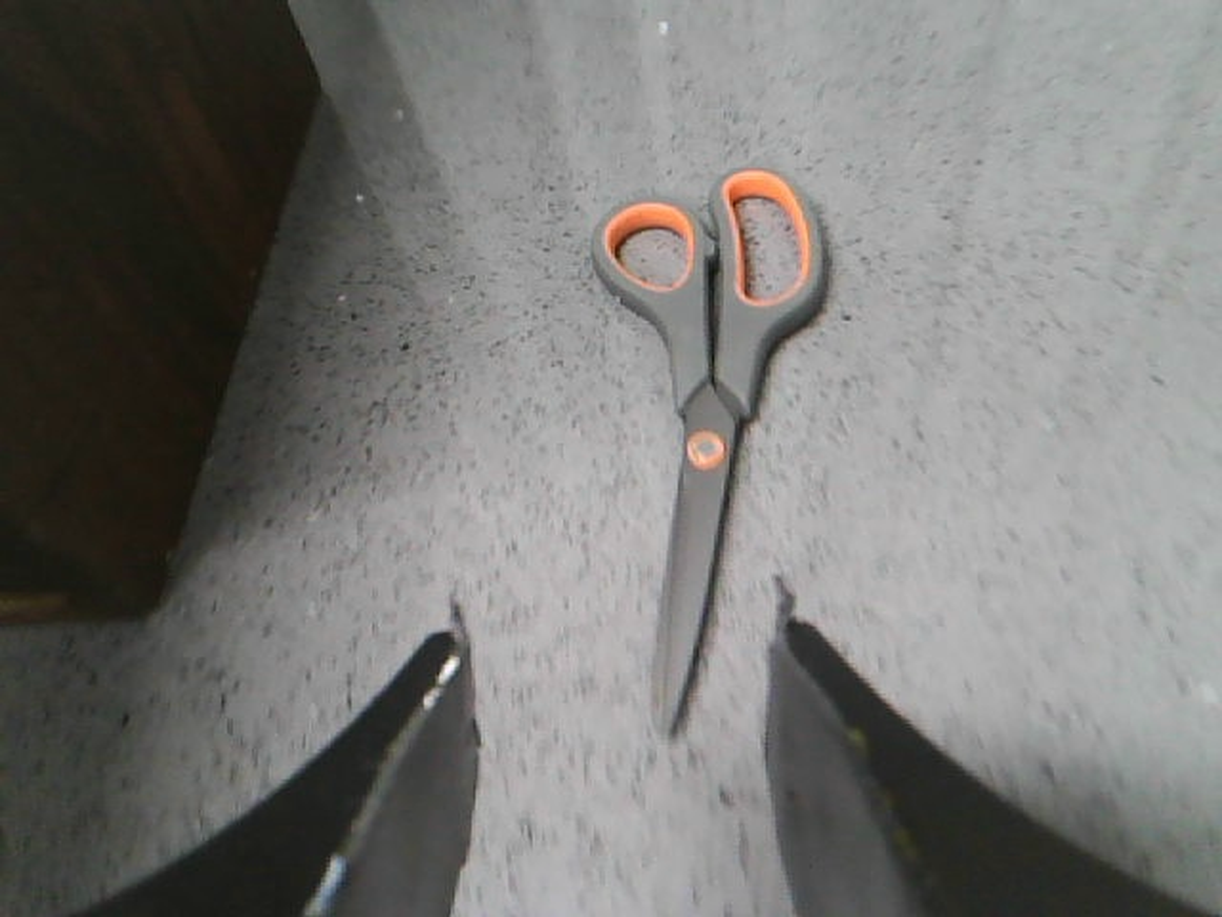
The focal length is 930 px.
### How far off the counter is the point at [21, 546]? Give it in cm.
about 5.0 cm

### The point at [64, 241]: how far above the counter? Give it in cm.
about 8.4 cm

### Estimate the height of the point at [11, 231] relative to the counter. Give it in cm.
about 9.8 cm

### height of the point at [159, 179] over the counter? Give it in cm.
about 6.4 cm

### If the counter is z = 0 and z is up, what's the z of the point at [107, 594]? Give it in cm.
about 1.9 cm

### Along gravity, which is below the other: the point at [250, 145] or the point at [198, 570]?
the point at [198, 570]

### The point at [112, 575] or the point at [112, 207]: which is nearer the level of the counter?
the point at [112, 575]

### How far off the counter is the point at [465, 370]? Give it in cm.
about 0.0 cm

